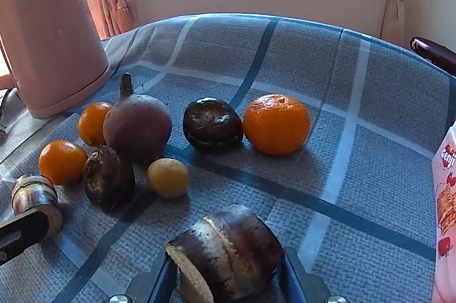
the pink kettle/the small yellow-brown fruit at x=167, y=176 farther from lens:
The pink kettle
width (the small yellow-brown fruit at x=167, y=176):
26 mm
